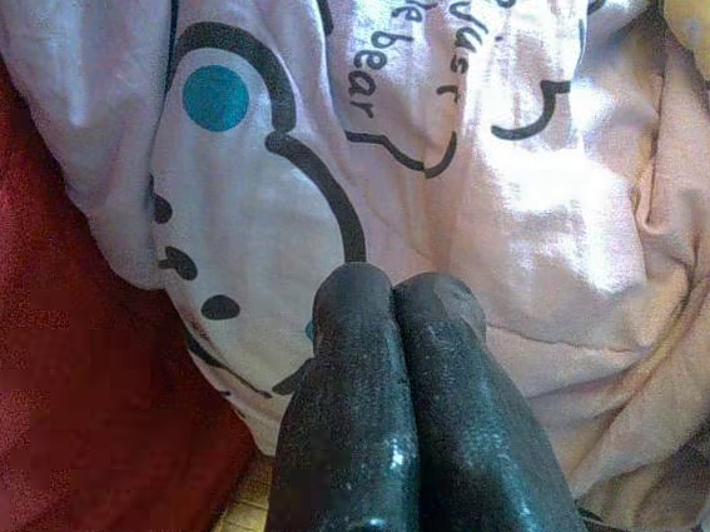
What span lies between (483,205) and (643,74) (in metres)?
0.101

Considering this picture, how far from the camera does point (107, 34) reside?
20.2cm

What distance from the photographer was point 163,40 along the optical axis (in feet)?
0.682

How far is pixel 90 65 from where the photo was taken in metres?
0.205

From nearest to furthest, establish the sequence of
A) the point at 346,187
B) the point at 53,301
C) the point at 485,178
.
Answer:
the point at 485,178
the point at 346,187
the point at 53,301

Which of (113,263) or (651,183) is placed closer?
(651,183)

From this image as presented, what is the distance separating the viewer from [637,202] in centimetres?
21.2

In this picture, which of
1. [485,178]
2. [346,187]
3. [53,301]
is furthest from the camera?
[53,301]

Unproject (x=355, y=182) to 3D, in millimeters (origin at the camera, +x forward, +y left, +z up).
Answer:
(229, 0, 38)

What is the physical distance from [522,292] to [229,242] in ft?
0.461

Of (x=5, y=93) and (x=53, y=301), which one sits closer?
(x=5, y=93)

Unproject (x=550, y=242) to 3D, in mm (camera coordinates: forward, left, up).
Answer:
(202, -79, 10)

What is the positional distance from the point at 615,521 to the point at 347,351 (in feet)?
0.988

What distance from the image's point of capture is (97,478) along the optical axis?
33.6 cm

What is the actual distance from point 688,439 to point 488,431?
0.677ft

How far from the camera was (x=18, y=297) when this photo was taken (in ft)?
0.802

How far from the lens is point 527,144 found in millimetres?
200

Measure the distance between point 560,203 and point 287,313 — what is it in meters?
0.147

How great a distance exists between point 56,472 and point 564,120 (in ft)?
1.103

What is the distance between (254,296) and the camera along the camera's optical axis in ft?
0.886

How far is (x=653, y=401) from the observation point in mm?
214

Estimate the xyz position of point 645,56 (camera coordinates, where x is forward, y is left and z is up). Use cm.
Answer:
(22.6, -13.1, 9.5)

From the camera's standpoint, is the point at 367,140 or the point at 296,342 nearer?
the point at 367,140
